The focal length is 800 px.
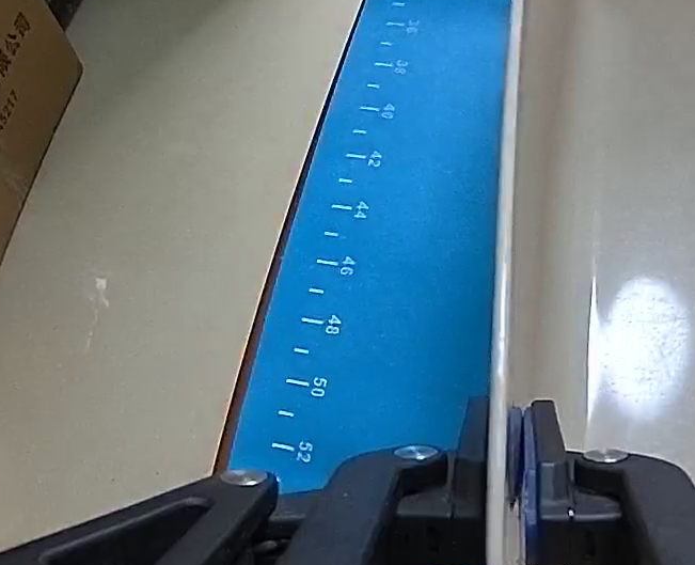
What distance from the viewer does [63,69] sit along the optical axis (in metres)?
0.868

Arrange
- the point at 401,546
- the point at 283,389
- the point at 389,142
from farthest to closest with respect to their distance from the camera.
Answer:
the point at 389,142
the point at 283,389
the point at 401,546

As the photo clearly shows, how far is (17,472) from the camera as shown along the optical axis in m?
0.715

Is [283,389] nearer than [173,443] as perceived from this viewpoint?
Yes

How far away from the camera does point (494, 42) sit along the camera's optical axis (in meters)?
0.269

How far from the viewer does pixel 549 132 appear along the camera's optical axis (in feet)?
0.747

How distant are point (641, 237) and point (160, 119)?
0.716 metres

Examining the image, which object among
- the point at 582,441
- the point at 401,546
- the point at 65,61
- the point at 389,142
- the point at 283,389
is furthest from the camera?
the point at 65,61

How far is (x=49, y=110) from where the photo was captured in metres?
0.855

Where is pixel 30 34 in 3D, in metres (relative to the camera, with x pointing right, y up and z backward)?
(-0.357, 0.258, -0.797)

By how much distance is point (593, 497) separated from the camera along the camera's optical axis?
0.310ft

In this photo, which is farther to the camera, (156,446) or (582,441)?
(156,446)

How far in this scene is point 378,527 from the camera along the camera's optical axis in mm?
84

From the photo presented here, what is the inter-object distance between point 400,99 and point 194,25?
720 mm

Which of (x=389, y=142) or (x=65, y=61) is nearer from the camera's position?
(x=389, y=142)

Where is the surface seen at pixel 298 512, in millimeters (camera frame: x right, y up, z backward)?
(-6, -27, -92)

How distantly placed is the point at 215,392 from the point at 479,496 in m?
0.637

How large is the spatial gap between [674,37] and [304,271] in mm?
152

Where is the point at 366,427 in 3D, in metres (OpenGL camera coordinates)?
(0.005, -0.040, -0.221)

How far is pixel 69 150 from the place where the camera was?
86.3 cm

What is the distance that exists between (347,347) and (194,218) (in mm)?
587

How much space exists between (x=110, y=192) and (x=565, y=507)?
2.614 feet

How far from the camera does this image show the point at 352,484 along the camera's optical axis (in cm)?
9.4
